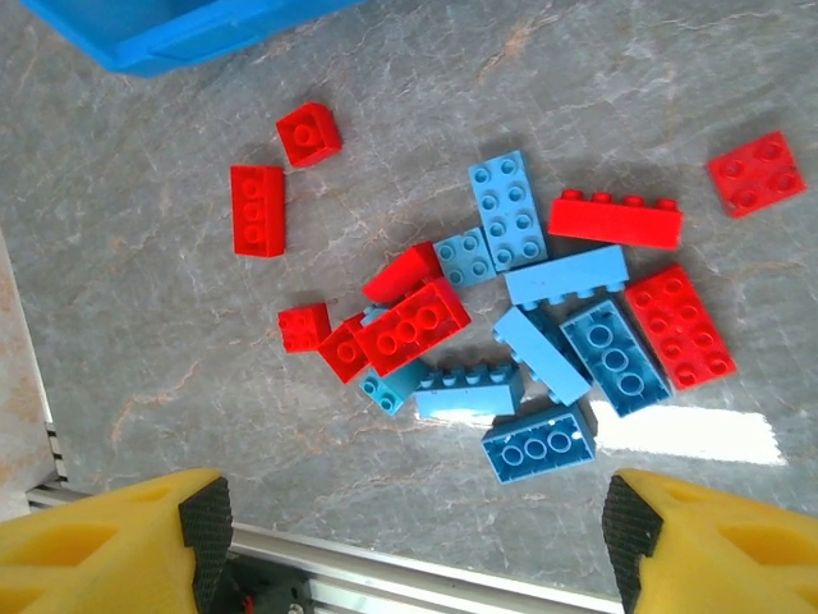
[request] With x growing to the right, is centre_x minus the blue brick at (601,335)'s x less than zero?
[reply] Yes
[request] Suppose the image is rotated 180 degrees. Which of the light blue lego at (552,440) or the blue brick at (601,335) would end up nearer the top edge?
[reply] The light blue lego
